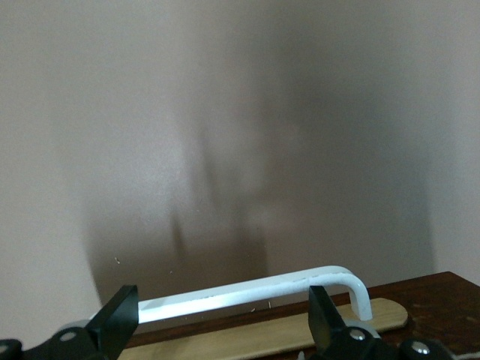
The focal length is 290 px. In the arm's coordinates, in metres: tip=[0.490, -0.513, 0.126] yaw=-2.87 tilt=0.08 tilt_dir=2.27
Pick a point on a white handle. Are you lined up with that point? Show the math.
White handle: pixel (267, 288)
Where the gripper would land: (224, 293)
Gap right in the image ≈ 0.024 m
Gap up in the image ≈ 0.002 m
Image right, in the arm's axes = (cos(yaw), sin(yaw)) = (cos(-2.87), sin(-2.87)) = (-0.963, -0.268)
Image up, in the arm's axes = (-sin(yaw), cos(yaw)) = (0.268, -0.963)
Move = gap right · image right + gap up · image up = 0.024 · (-0.963, -0.268) + 0.002 · (0.268, -0.963) = (-0.023, -0.008) m
Goal = tip + move = (0.490, -0.513) + (-0.023, -0.008) = (0.467, -0.521) m
Length of the move = √((-0.023)² + (-0.008)²) = 0.024 m
Lined up (within 0.02 m)? 0.024 ≥ 0.02, so no
